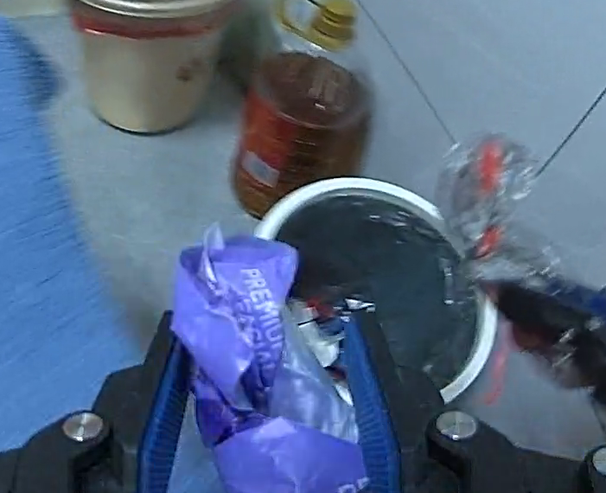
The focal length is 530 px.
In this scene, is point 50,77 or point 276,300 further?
point 50,77

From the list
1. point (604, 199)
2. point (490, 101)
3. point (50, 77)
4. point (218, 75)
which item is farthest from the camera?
point (218, 75)

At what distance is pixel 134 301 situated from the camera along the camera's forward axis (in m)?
0.70

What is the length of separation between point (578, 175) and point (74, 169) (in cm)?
69.9

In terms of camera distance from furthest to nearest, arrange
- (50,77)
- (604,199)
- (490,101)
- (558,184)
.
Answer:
(490,101) > (558,184) > (604,199) > (50,77)

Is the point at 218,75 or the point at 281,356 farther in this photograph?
the point at 218,75

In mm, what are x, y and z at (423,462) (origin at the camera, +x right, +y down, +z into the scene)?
(19, 34, 78)

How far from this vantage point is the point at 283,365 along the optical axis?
10.8cm

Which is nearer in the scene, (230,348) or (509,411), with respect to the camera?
(230,348)

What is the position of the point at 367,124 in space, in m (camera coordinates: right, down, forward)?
(0.090, -0.165, 0.712)

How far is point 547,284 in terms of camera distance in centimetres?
22.2

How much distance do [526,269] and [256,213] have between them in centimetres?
60.7

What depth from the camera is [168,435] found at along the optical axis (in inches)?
3.58

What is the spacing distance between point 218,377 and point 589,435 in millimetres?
489

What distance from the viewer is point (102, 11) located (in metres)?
0.60

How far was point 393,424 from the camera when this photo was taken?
8.5cm

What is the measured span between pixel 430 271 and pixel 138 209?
0.44 metres

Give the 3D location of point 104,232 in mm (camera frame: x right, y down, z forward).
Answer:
(-288, -17, 734)

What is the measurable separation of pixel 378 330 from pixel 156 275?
2.139 ft

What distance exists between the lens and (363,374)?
10.2cm

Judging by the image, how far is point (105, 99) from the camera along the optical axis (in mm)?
774

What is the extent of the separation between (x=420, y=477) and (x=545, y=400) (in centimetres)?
50.3

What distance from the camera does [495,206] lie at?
0.733 feet
